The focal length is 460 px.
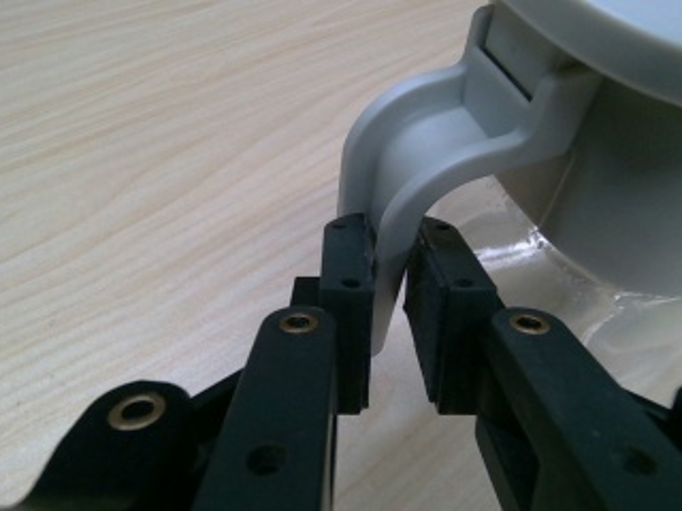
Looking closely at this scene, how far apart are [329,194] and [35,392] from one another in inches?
4.71

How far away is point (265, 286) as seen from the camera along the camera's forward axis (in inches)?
6.41

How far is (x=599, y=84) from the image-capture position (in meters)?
0.069

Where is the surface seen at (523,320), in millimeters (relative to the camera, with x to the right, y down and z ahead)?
(31, 11, 77)

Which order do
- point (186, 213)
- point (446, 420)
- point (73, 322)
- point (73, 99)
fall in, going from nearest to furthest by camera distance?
point (446, 420), point (73, 322), point (186, 213), point (73, 99)

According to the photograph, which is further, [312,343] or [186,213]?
[186,213]

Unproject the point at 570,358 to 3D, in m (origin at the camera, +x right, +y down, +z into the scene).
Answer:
(0.033, 0.015, 0.066)

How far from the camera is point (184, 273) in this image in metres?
0.167

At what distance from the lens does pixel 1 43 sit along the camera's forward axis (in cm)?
25.1

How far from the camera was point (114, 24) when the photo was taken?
26.2 centimetres

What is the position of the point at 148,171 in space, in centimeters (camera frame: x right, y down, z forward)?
(-8.1, -3.5, 19.6)

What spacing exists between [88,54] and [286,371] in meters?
0.253

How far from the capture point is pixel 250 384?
0.062 metres

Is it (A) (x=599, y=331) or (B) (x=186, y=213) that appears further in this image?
(B) (x=186, y=213)

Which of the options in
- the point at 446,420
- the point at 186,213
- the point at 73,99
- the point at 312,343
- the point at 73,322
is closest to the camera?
the point at 312,343

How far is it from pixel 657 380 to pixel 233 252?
148 mm

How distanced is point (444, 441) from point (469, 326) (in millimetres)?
67

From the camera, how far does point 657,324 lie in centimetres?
15.0

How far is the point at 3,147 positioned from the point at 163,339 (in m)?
0.129

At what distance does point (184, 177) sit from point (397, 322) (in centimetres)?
10.8

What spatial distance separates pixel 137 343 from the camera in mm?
151

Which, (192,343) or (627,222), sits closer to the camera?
(627,222)

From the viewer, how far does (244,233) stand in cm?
17.6
